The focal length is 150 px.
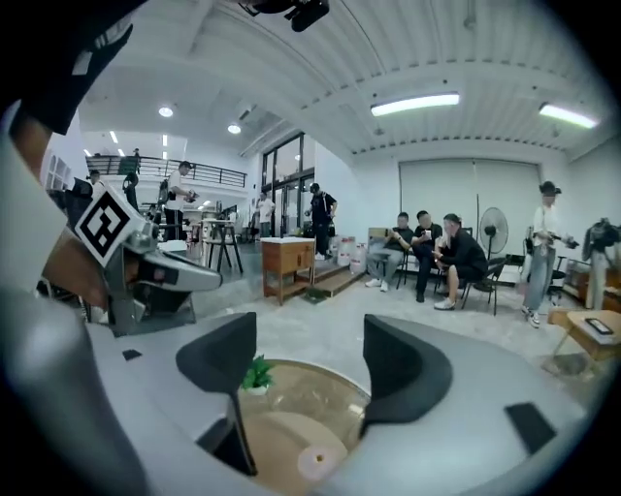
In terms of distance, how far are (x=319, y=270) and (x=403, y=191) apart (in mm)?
2570

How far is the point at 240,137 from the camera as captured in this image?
5.521 m

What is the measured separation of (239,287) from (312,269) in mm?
943

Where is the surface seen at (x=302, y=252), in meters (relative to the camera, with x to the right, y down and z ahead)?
(-0.106, 0.086, 1.767)

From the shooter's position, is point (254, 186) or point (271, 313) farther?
point (254, 186)

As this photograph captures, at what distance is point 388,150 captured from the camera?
2753 millimetres

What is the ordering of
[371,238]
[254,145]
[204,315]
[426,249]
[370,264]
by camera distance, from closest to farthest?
[204,315], [426,249], [370,264], [371,238], [254,145]

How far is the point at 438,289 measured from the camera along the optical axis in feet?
6.079

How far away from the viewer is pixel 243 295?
1.601 m

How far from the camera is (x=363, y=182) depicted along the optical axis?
10.921 ft

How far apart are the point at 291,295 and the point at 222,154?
7.804 m

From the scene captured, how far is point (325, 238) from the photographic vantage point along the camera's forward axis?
2.957 meters

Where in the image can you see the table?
(324, 393)

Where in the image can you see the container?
(318, 461)

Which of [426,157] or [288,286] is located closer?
[288,286]

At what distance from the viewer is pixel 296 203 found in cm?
509.5

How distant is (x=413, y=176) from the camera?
265.2 cm

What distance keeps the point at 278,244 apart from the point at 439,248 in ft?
6.460

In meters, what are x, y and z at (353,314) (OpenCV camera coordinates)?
(0.456, 0.739, 1.440)
